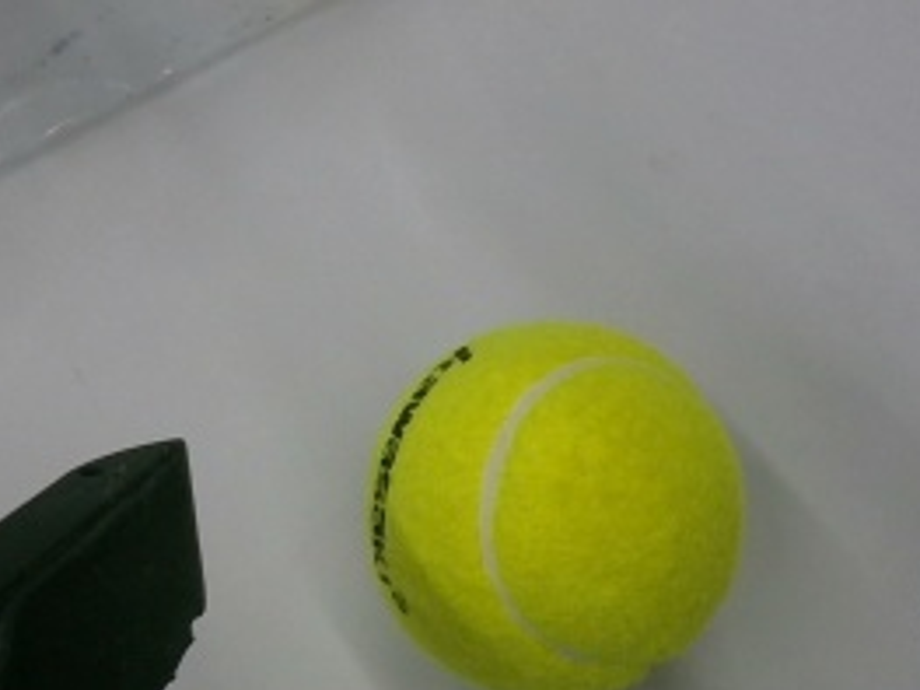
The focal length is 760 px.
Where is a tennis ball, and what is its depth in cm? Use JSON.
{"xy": [557, 485], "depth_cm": 10.7}
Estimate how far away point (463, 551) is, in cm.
11.0
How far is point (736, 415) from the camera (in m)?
0.176
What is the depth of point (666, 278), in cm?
18.9
